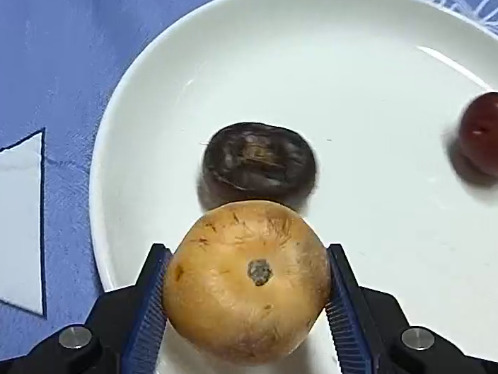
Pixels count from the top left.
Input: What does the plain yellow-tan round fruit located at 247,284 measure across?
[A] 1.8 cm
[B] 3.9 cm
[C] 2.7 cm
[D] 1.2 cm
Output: B
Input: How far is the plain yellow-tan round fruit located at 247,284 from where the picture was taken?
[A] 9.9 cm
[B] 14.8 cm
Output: A
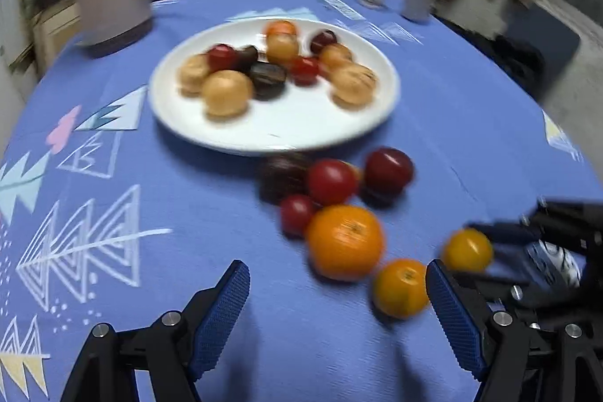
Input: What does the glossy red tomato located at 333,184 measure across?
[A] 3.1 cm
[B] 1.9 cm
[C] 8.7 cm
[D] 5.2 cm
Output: A
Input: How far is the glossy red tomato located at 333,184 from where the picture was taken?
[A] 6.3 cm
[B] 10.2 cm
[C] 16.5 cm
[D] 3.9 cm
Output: C
